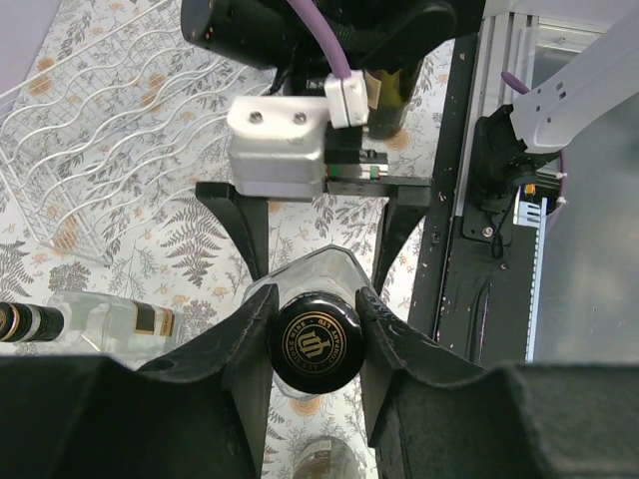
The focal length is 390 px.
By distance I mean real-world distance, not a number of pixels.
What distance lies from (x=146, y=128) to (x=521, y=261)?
61.3 centimetres

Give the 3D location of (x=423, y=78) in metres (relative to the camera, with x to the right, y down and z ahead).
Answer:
(0.169, -0.271, 0.635)

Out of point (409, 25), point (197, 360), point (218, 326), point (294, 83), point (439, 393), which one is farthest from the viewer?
point (294, 83)

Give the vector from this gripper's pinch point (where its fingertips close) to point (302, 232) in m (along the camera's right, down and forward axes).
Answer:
(-0.026, -0.036, 0.427)

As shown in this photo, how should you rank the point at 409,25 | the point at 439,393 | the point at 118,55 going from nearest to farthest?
the point at 439,393 → the point at 409,25 → the point at 118,55

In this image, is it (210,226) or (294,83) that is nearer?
(294,83)

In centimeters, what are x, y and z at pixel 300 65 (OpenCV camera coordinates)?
(-1.3, -11.2, 24.3)

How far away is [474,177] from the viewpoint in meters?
0.566

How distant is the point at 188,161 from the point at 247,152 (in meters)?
0.487

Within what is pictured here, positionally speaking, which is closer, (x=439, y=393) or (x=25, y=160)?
(x=439, y=393)

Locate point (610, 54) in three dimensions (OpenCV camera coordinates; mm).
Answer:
(247, -161, 329)

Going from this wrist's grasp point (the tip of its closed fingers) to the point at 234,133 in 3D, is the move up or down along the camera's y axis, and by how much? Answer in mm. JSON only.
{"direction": "up", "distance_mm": 67}

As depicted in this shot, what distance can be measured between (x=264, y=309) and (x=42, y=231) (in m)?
0.630

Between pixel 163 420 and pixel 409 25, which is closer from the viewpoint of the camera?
pixel 163 420

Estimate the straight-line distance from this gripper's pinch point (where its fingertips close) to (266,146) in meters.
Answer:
0.066

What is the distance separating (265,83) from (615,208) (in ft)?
1.881

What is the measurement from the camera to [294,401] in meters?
0.517

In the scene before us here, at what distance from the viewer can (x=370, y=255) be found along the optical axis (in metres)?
0.563

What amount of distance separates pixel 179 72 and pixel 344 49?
0.530 meters

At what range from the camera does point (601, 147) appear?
0.593 m

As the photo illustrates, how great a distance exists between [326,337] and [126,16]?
800 mm

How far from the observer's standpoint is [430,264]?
0.572 m

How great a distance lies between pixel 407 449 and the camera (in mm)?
67

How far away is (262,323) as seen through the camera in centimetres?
10.7

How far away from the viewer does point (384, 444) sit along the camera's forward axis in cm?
8.5

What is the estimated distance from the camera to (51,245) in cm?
58.3

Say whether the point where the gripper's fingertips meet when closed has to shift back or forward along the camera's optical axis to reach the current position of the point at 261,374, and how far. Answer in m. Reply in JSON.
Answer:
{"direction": "back", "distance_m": 0.041}
